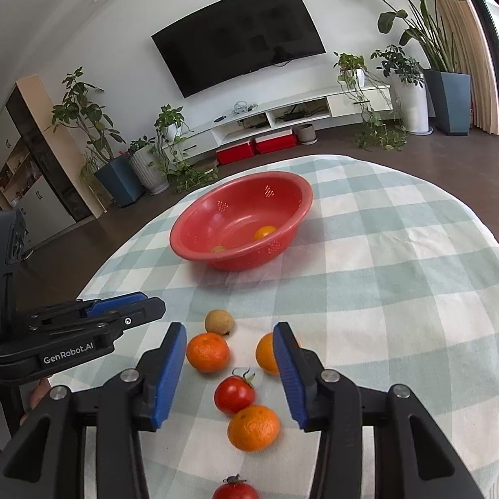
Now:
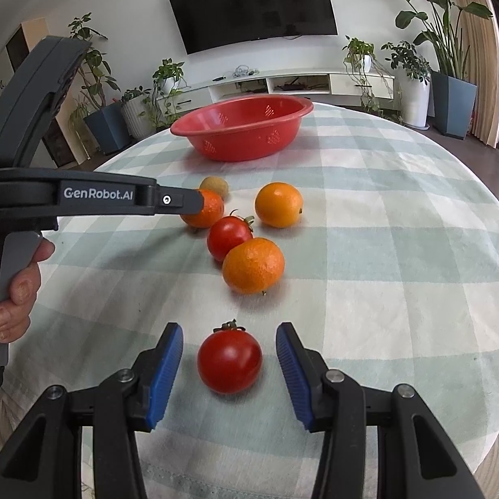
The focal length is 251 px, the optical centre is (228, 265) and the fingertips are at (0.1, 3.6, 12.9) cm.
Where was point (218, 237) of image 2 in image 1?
[224, 396]
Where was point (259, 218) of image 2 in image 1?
[262, 365]
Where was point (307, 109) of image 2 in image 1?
[305, 207]
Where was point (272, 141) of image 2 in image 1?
[273, 250]
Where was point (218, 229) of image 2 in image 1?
[223, 389]
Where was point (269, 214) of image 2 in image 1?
[269, 368]
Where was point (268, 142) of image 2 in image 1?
[269, 252]
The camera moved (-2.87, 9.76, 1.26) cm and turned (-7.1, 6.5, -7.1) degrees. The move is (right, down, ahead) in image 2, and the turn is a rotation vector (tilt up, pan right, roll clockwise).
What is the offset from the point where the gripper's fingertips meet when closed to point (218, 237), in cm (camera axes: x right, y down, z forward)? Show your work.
In image 1: (224, 396)
Lens distortion: too large to triangulate
Estimated depth ≈ 16.8 cm
Right of the camera = (x − centre x) × depth / focal length = (218 − 228) × 16.8 / 251 = -0.7 cm
Down from the camera = (y − centre y) × depth / focal length = (237 − 265) × 16.8 / 251 = -1.9 cm
From the fingertips = (right, down, depth) − fingertips = (-0.7, -1.9, 16.8) − (0.1, 3.6, 12.9) = (-0.8, -5.5, 3.9) cm
Between the fingers? no
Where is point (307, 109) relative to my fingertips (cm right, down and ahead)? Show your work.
In image 1: (305, 207)
Lens distortion: too large to triangulate
Estimated depth ≈ 24.4 cm
Right of the camera ≈ 9.3 cm
Down from the camera ≈ -18.5 cm
From the fingertips = (right, down, depth) − fingertips = (9.3, -18.5, 24.4) − (0.1, 3.6, 12.9) = (9.2, -22.1, 11.5) cm
Between the fingers? no
